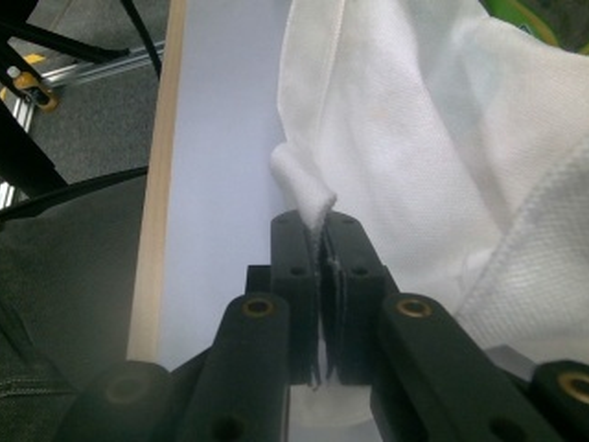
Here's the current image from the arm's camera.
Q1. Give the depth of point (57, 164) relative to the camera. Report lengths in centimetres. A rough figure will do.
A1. 113

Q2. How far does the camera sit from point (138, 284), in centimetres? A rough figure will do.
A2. 19

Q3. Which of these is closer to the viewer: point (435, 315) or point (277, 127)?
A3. point (435, 315)

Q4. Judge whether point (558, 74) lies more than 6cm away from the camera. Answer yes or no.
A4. Yes.

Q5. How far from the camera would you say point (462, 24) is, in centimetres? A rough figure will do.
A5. 18

